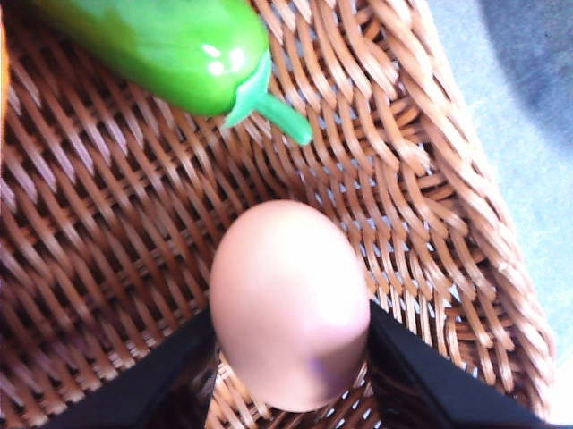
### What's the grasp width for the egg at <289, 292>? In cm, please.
3.9cm

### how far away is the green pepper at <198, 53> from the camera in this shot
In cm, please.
9.0cm

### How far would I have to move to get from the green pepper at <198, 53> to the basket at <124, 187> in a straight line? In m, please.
0.050m

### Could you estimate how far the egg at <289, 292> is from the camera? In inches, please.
3.6in

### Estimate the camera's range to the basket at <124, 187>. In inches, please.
4.7in

